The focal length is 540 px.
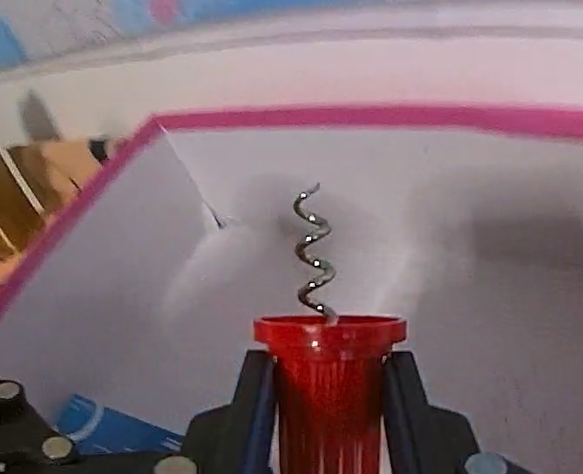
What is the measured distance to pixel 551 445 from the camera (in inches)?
8.08

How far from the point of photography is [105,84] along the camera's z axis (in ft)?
1.51

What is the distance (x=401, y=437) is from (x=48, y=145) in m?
0.57

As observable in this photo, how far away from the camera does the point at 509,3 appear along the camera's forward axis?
8.78 inches

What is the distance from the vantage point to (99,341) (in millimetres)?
333

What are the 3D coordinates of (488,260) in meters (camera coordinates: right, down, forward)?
(0.112, 0.013, 0.292)

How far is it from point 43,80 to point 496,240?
0.49m

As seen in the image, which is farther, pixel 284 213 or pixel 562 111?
pixel 284 213

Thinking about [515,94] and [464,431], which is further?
[515,94]

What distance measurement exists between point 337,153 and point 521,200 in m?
0.10

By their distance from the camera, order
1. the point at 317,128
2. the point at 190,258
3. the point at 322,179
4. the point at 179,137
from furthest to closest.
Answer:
1. the point at 190,258
2. the point at 179,137
3. the point at 322,179
4. the point at 317,128

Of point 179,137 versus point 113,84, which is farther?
point 113,84

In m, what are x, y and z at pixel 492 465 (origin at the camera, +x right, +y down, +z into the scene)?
(0.032, 0.037, 0.076)

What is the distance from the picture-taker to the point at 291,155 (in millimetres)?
311

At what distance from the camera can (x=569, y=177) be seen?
0.733 ft

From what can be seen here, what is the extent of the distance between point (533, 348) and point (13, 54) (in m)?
0.58

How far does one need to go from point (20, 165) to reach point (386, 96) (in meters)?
0.50

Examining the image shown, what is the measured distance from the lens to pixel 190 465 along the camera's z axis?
7.9 centimetres

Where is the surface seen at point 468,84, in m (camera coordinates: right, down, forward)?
(0.094, -0.082, 0.268)

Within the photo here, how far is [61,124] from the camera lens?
1.855ft

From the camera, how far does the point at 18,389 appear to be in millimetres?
124

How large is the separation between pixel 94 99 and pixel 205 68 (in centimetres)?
17.6

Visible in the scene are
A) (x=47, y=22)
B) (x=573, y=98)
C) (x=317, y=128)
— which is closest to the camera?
(x=573, y=98)
